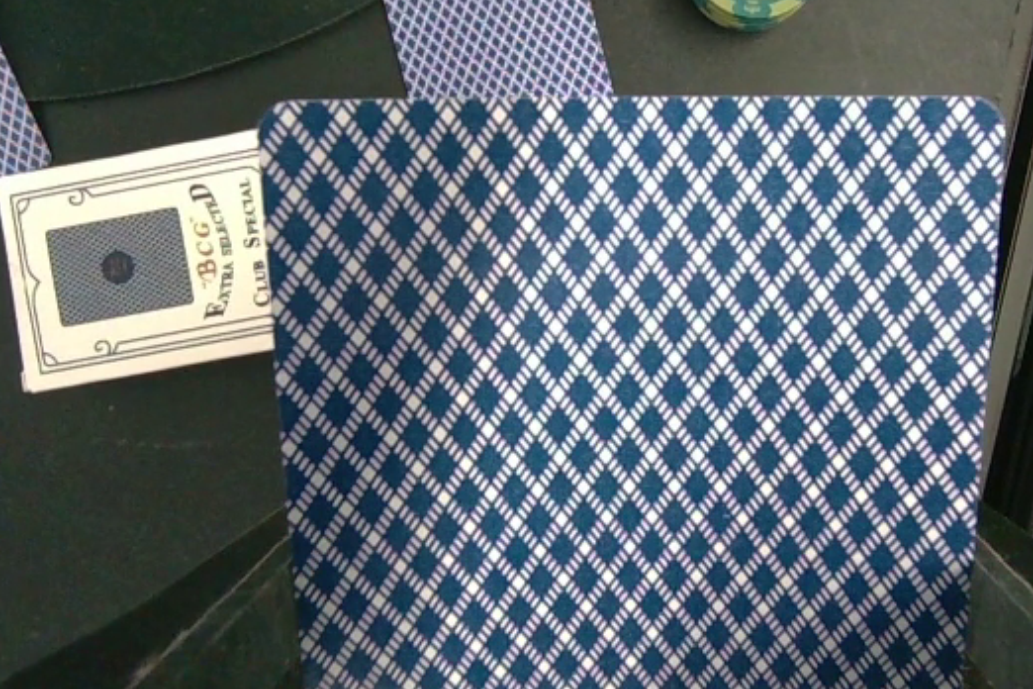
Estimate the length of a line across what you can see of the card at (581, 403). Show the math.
Physical size ≈ 6.2 cm
Edge pixels: (280, 403), (984, 403)
Size in the image = 984 − 280 = 704 px
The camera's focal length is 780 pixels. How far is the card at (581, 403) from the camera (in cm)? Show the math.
Distance from the camera = focal length × physical size ÷ size in the image = 780 × 6.2 ÷ 704 = 6.9 cm
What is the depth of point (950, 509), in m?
0.07
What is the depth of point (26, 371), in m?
0.23
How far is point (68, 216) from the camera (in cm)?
22.5
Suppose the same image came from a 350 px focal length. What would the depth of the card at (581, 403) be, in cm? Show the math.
Distance from the camera = focal length × physical size ÷ size in the image = 350 × 6.2 ÷ 704 = 3.1 cm
